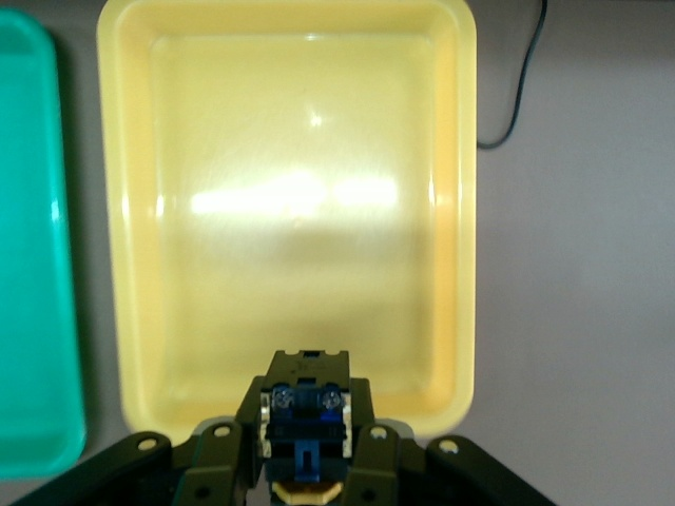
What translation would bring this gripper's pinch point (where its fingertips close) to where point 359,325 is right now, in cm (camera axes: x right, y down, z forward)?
(2.6, -0.3, 16.7)

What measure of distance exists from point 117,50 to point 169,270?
160 mm

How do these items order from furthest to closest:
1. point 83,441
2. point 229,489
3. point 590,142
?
1. point 590,142
2. point 83,441
3. point 229,489

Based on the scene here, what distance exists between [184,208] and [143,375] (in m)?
0.13

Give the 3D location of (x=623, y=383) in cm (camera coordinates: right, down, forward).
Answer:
(24.5, 11.1, 34.8)

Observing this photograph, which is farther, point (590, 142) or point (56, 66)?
point (590, 142)

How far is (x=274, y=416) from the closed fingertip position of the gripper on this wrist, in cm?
3.8

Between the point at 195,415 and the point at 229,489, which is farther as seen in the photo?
the point at 195,415

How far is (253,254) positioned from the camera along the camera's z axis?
32.1 cm

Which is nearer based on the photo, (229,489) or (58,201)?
(229,489)

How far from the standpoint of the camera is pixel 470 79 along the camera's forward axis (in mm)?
290

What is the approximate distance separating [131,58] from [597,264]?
39.6 centimetres

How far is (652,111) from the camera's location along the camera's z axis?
330mm

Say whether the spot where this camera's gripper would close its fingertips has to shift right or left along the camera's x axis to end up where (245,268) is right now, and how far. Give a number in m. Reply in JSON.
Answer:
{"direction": "left", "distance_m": 0.064}

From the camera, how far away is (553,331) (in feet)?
1.12

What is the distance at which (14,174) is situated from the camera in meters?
0.31

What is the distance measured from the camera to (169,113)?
30.8 centimetres

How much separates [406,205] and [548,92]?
14.6 centimetres

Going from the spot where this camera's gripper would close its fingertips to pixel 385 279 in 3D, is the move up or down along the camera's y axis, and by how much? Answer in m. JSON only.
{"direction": "up", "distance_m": 0.040}

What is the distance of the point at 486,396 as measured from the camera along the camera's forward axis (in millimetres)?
342

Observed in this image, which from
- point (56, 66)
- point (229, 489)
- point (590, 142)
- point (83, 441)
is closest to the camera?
point (229, 489)

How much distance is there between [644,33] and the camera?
12.78 inches

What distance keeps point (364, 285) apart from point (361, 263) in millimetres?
18

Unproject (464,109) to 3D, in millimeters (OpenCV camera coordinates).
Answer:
(90, -105, 293)

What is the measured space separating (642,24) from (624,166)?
0.11 metres

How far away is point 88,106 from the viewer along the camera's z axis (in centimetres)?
30.5

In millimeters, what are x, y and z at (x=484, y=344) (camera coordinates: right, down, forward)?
(120, 74, 338)
